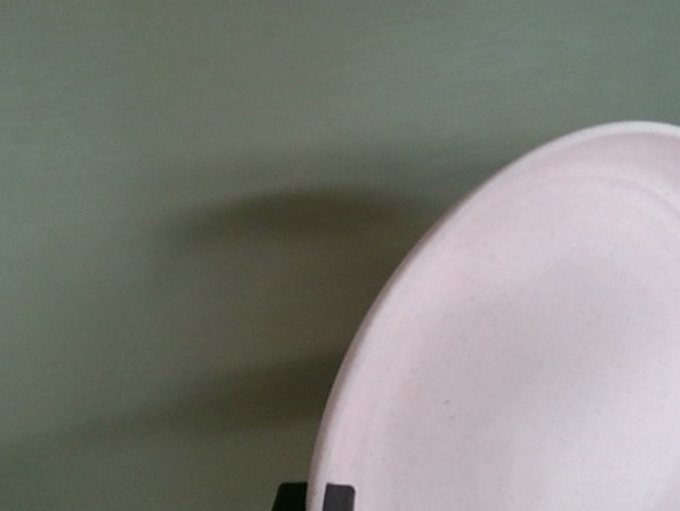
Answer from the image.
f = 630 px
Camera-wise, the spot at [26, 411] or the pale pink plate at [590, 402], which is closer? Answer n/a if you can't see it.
the pale pink plate at [590, 402]
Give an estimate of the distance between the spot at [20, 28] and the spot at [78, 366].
about 12 cm
